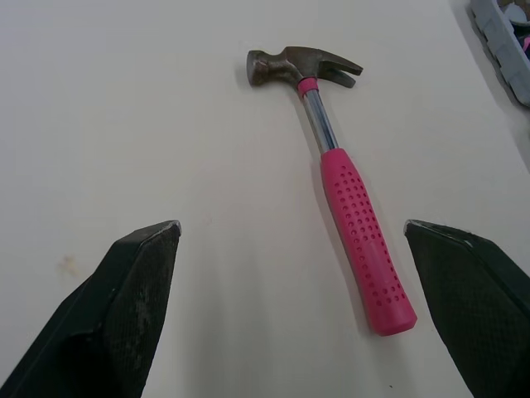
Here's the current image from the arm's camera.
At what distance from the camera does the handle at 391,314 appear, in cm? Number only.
16.0
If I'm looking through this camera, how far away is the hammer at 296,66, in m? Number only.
0.207
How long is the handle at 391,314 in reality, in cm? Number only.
10.3
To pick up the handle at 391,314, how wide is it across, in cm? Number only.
2.1
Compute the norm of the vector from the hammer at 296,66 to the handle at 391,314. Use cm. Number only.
15.4
